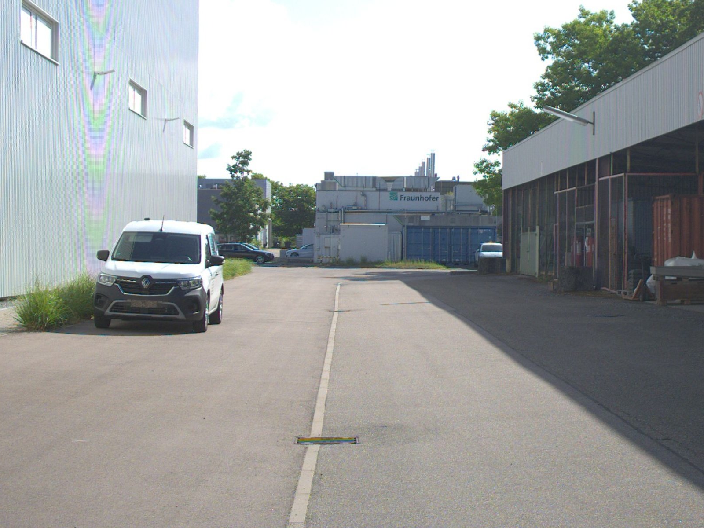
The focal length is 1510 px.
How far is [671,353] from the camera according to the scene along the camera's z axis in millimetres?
20031

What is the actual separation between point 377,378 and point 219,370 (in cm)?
193

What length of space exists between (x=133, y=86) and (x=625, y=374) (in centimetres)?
3184

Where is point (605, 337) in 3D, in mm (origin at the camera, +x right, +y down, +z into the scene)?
(3883, 1119, 23097)

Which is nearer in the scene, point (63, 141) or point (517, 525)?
point (517, 525)

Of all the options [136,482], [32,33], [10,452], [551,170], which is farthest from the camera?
[551,170]

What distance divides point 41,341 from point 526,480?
12.5m

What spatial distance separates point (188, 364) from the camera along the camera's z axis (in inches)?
724

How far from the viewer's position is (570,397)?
47.6 ft

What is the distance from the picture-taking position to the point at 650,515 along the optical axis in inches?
331

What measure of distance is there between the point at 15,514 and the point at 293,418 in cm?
515

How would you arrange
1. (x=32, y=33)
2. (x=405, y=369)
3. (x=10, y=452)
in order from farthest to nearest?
(x=32, y=33) → (x=405, y=369) → (x=10, y=452)

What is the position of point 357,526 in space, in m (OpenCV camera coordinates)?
(0.03, 1.45, 8.36)

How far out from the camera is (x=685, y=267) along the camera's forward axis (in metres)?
34.0

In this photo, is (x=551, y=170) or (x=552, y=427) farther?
(x=551, y=170)

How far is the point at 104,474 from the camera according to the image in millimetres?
9995

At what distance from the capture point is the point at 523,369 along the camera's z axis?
58.6ft

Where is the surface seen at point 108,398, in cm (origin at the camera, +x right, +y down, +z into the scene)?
(-233, 128, 1443)

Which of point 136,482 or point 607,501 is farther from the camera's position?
point 136,482

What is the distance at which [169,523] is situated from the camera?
833 centimetres

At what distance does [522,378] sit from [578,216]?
35.9 m

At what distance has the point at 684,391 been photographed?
1490 cm

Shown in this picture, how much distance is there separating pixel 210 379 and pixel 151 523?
852cm
